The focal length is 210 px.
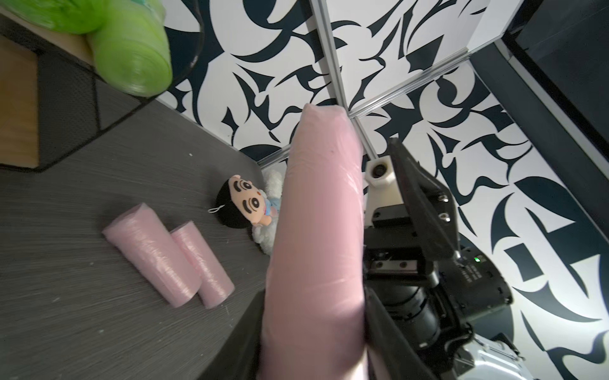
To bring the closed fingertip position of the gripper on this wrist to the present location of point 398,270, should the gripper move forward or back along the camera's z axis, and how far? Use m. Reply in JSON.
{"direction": "forward", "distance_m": 0.073}

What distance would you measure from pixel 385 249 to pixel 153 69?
9.35 inches

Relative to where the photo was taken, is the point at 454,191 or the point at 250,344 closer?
the point at 250,344

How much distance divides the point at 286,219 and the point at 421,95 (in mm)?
941

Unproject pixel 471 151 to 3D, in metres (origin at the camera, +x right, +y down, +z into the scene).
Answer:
(0.564, -0.103, 0.744)

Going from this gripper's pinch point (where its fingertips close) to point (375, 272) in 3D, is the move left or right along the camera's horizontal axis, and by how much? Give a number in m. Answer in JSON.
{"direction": "right", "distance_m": 0.055}

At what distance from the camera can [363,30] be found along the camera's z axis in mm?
576

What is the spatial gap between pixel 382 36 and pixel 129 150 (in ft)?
2.223

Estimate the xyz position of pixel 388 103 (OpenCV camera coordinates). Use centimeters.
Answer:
(32.1, -30.6, 88.0)

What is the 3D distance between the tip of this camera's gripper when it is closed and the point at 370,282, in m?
0.104

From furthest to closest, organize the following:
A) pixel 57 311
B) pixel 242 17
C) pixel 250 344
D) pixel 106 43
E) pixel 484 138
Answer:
1. pixel 484 138
2. pixel 242 17
3. pixel 57 311
4. pixel 106 43
5. pixel 250 344

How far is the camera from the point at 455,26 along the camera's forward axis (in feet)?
2.340

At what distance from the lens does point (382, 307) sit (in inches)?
3.35

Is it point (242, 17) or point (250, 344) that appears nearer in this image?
point (250, 344)

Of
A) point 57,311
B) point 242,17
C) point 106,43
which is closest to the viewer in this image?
point 106,43

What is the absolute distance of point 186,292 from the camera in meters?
0.303

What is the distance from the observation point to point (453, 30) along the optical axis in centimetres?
72.8

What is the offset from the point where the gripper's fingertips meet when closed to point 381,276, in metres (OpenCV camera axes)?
(0.059, 0.023, 0.082)

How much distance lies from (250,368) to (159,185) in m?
0.418

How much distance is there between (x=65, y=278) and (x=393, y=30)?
820 millimetres

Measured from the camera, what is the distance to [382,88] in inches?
33.60

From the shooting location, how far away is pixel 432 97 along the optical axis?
0.823 metres

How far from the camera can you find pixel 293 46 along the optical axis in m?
0.553

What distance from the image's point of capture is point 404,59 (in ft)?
2.458

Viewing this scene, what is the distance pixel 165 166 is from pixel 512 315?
0.991m

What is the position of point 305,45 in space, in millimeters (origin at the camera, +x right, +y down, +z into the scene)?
(-12, -343, 565)
